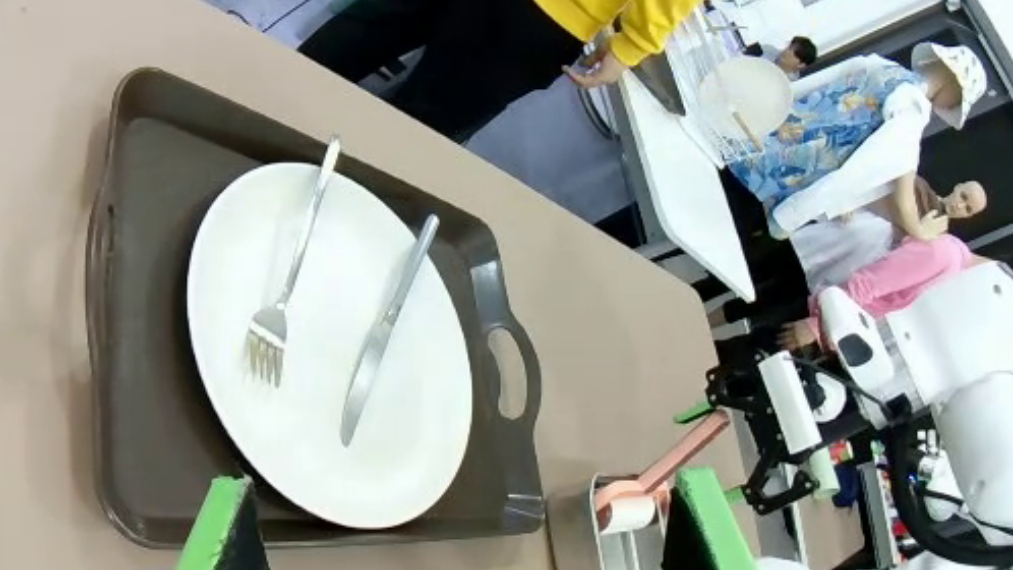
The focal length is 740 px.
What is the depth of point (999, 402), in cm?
48.5
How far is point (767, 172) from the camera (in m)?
2.14
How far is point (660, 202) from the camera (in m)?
1.36
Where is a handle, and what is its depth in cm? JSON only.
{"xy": [336, 145], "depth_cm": 51.2}
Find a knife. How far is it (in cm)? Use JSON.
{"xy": [377, 343], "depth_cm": 52.3}
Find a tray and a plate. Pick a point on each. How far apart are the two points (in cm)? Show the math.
Tray: pixel (182, 143), depth ≈ 45.6 cm
Plate: pixel (381, 481), depth ≈ 47.6 cm
Difference across the image ≈ 25.8 cm
Depth difference = 47.6 - 45.6 = 2.0 cm
Distance = √(difference across the image² + depth difference²) = √(25.8² + 2.0²) = 25.9 cm
